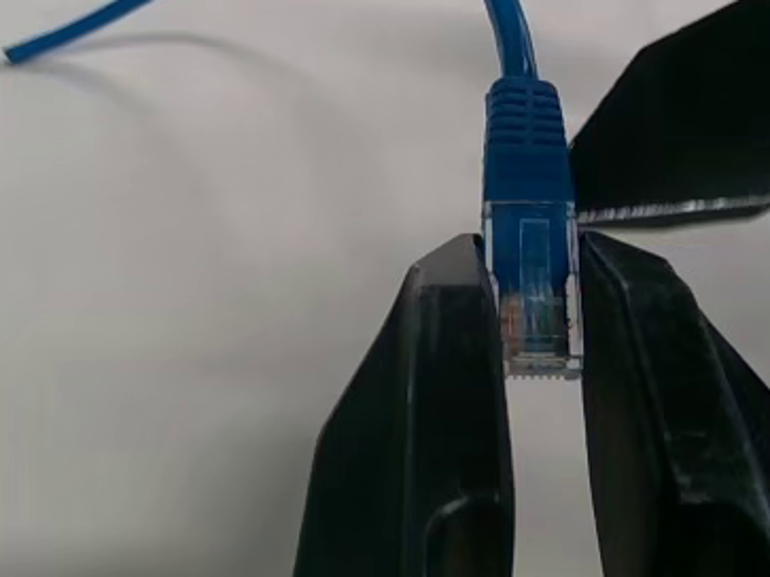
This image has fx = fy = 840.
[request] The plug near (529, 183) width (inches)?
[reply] 0.4 in
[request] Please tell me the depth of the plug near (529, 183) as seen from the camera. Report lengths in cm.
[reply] 10.3 cm
